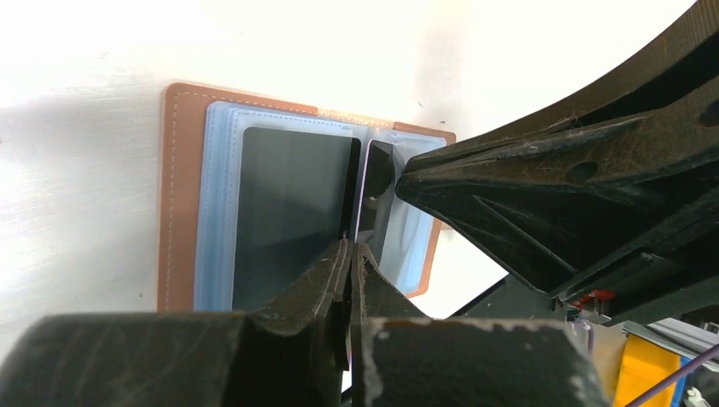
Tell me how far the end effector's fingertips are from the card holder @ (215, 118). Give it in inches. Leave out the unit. 2.8
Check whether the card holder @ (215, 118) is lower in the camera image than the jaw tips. no
